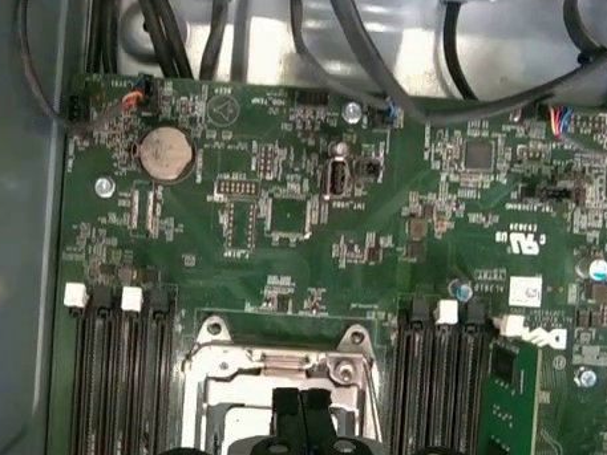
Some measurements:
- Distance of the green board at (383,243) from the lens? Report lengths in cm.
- 21.0 cm
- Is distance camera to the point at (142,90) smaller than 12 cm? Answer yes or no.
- no
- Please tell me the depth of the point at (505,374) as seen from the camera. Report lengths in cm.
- 19.5 cm
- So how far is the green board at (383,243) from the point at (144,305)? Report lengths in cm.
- 9.4 cm
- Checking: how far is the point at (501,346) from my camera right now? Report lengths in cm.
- 19.9 cm
